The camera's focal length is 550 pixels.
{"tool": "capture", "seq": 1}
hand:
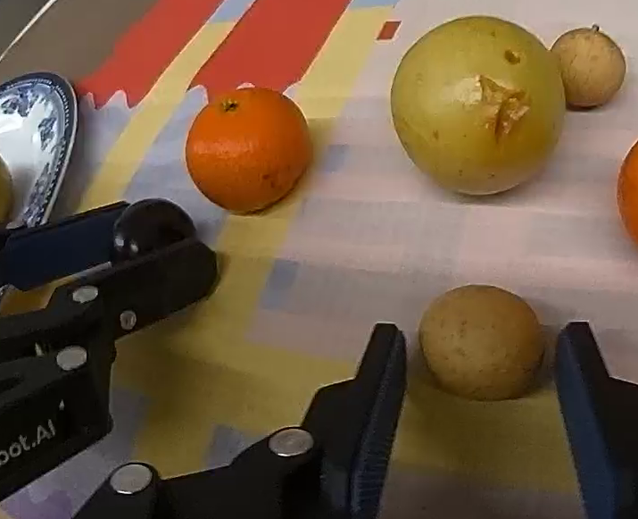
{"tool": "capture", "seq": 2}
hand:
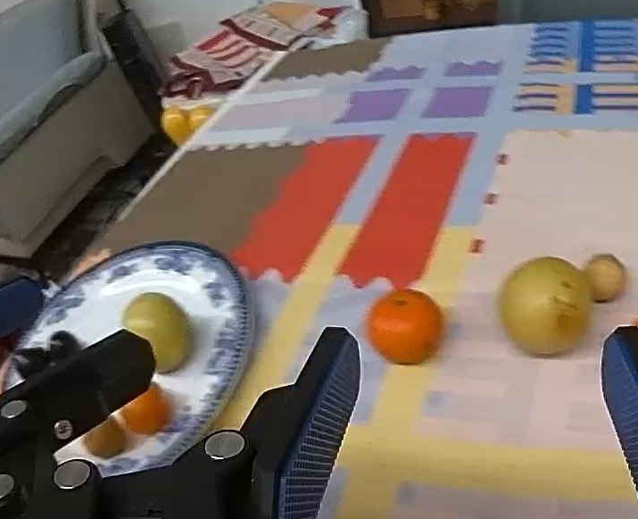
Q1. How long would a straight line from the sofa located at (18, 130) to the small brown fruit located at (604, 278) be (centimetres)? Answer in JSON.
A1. {"value_cm": 188.5}

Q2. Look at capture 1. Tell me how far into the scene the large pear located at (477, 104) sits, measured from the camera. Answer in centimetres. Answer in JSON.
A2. {"value_cm": 12.1}

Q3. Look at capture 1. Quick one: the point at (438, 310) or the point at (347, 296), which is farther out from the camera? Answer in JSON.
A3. {"value": "point at (347, 296)"}

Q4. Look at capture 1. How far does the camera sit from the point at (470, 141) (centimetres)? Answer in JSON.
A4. {"value_cm": 12.5}

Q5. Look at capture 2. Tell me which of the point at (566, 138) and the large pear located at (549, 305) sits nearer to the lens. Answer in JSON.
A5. {"value": "large pear located at (549, 305)"}

